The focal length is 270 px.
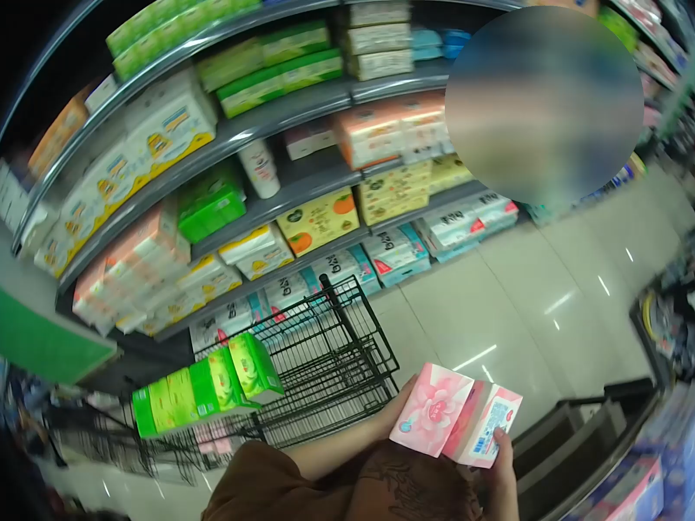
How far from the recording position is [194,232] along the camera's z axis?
744 millimetres

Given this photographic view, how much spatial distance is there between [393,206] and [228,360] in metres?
0.851

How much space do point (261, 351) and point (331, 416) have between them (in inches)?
28.18

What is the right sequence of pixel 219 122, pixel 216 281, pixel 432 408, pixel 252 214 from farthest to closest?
pixel 216 281 > pixel 252 214 > pixel 219 122 > pixel 432 408

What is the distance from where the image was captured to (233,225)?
83.0 centimetres

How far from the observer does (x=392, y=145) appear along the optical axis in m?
0.739

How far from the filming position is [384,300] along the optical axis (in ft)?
4.961

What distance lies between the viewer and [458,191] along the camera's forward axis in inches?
55.58

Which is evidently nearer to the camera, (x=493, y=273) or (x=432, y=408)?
(x=432, y=408)

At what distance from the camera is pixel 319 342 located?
0.931 metres

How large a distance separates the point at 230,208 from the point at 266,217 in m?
0.135

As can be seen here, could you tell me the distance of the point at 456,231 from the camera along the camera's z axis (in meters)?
1.419

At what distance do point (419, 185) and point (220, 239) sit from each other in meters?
0.786

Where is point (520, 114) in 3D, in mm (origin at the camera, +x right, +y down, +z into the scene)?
(1185, -1088, 1398)

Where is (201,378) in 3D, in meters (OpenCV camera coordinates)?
(-0.392, 0.294, 0.573)

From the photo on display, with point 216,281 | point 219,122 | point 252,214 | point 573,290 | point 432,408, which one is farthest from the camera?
point 573,290

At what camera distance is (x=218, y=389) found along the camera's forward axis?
52.2 centimetres

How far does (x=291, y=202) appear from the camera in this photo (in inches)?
33.84

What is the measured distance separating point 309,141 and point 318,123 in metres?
0.073

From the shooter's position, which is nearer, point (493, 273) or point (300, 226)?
point (300, 226)

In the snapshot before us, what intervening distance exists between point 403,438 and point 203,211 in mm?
754

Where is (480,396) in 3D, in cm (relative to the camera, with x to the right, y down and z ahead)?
(20.9, 21.8, 34.8)

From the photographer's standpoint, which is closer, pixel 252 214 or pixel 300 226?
pixel 252 214
